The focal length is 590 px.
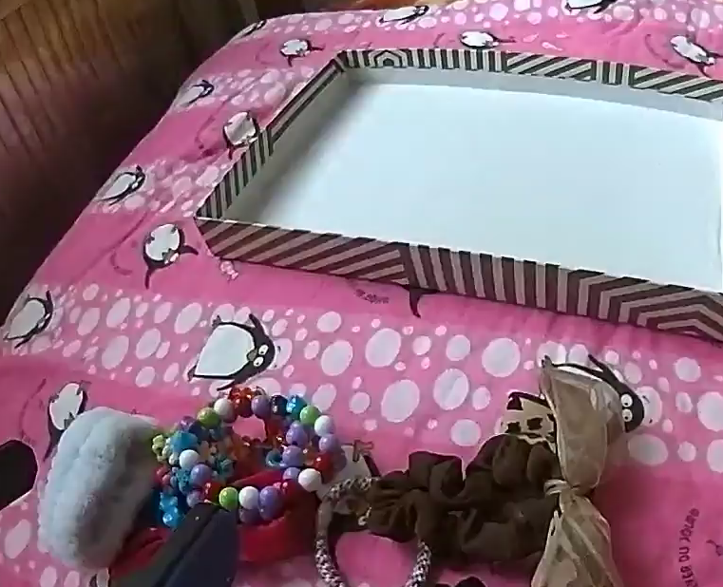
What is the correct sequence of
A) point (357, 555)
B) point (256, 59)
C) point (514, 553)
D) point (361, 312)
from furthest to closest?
point (256, 59), point (361, 312), point (357, 555), point (514, 553)

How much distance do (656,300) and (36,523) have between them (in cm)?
35.2

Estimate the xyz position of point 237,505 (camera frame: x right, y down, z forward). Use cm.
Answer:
(-5.5, 8.7, 23.1)

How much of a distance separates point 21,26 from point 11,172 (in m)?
0.153

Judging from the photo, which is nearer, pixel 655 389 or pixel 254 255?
pixel 655 389

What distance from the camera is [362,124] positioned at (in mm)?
458

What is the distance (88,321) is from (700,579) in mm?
390

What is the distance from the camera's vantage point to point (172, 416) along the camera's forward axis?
307 millimetres

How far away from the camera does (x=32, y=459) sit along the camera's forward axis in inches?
7.19

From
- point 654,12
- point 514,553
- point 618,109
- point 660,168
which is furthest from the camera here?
point 654,12

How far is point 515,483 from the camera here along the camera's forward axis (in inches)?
8.49

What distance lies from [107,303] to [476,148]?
28.0 cm

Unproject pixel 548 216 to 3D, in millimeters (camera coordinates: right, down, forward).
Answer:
(113, -49, 343)

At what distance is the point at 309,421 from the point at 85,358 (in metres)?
0.189

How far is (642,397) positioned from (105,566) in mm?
264

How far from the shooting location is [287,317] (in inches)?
13.20

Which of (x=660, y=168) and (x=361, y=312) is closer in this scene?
(x=361, y=312)

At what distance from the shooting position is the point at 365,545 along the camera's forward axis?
0.235 meters

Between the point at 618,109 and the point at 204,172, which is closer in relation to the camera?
the point at 618,109

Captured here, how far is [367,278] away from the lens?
33.8 cm

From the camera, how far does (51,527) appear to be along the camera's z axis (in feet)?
0.737

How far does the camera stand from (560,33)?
0.470 m

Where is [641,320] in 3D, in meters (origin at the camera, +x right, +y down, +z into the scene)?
(0.140, 0.012, 0.271)
